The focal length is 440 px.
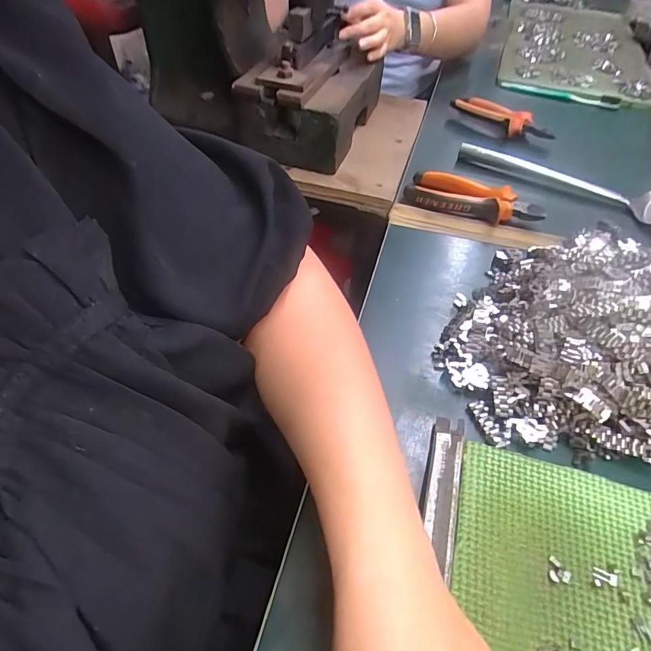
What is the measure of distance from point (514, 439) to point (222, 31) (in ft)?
1.902

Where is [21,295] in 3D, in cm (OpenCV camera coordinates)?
(-10.7, -1.1, 15.5)

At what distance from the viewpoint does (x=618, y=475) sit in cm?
31.1

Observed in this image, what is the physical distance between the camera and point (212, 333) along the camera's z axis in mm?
237

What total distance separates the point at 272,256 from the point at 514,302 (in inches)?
9.26

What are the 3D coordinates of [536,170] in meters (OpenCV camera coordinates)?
(0.269, -0.198, 0.564)

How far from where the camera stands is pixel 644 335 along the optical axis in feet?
1.155

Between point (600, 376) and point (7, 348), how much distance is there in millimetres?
357

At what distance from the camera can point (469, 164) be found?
1.937ft

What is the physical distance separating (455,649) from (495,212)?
0.427 m

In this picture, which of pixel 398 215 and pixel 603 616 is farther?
pixel 398 215

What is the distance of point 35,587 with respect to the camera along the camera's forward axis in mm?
142

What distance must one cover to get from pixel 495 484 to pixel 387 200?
0.368 metres

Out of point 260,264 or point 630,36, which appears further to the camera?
point 630,36

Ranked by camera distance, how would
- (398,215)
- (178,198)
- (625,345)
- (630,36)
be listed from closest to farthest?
(178,198), (625,345), (398,215), (630,36)

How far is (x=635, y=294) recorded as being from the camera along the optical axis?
37.0 centimetres

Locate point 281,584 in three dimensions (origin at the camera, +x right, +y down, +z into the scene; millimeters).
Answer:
(-24, 144, 246)

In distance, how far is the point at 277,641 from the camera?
0.775ft

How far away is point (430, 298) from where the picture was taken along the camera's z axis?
0.418m

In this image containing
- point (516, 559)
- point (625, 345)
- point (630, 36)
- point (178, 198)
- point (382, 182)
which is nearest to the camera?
point (178, 198)

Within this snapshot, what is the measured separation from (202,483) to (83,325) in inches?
3.38

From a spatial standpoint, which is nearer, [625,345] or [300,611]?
[300,611]

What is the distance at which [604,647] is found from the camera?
0.238m
